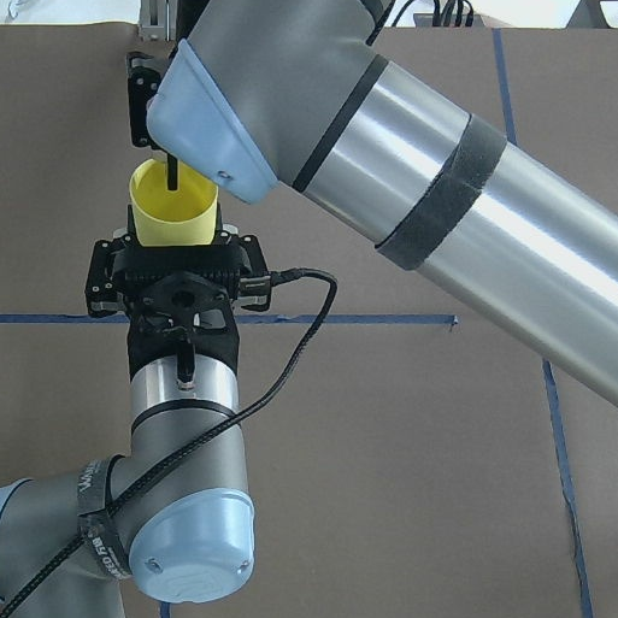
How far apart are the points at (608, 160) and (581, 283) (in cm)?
69.2
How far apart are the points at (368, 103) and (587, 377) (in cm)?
17.7
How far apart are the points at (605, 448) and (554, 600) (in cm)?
17.0
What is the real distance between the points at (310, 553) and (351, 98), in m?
0.51
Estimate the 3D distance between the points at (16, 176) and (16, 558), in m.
0.57
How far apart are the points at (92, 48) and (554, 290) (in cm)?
79.2
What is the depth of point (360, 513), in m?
0.82
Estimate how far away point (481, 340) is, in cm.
89.2
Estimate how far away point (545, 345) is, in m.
0.42
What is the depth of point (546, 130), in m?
0.99
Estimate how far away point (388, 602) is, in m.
0.79
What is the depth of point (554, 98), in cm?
100.4
